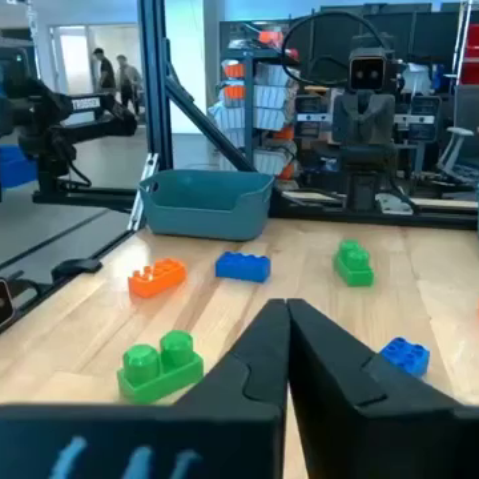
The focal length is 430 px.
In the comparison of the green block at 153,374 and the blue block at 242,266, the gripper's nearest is the green block.
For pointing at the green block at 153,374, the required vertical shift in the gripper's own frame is down.
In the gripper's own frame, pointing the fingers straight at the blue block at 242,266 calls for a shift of 1.2 cm left and 15.1 cm down.
